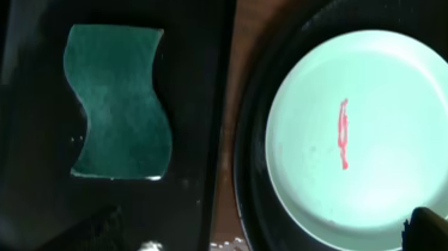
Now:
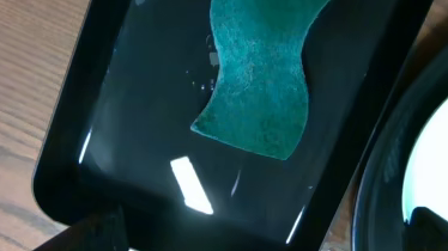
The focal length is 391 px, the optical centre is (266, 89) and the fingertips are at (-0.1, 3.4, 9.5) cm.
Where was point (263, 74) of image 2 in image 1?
[121, 111]
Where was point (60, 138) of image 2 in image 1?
out of view
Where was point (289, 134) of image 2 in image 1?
[158, 154]
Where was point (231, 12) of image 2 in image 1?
[81, 68]
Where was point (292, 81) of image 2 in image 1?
[150, 111]
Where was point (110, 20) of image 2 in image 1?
out of view
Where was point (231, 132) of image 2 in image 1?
[107, 166]
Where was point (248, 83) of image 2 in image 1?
[110, 121]
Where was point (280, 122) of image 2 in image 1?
[147, 147]
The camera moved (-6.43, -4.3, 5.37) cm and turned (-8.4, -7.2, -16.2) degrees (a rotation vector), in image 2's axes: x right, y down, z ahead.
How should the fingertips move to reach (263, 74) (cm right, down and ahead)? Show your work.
Match in image 1: (121, 111)
Lens distortion: small
Without the rotation = (121, 111) rotated by (8.4, 7.2, 16.2) degrees = (181, 21)
Disparity in x = 181 - 263 = -82 px
Pixels from centre = 181 - 266 = -85 px
Depth = (focal length * move right - pixels from centre * move ahead) / disparity = (391 * (-6.43) - (-85) * 5.37) / (-82) = (-2514.13 - (-456.45)) / (-82) = -2057.68 / (-82) = 25.1 cm
Right of the camera = (x - centre x) * depth / focal length = (263 - 266) * 25.1 / 391 = -0.2 cm
Down from the camera = (y - centre y) * depth / focal length = (74 - 89) * 25.1 / 391 = -1.0 cm
Offset = (right, down, depth) - fingertips = (-0.2, -1.0, 25.1) - (-0.1, 3.4, 9.5) = (-0.1, -4.4, 15.6) cm
Between the fingers? no
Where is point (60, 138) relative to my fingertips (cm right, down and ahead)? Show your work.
Match in image 1: out of view, so can't triangulate
Depth ~ 25.3 cm
Right of the camera ~ -13.5 cm
Down from the camera ~ 3.2 cm
Offset = (right, down, depth) - fingertips = (-13.5, 3.2, 25.3) - (-0.1, 3.4, 9.5) = (-13.4, -0.2, 15.8) cm
Between the fingers? no
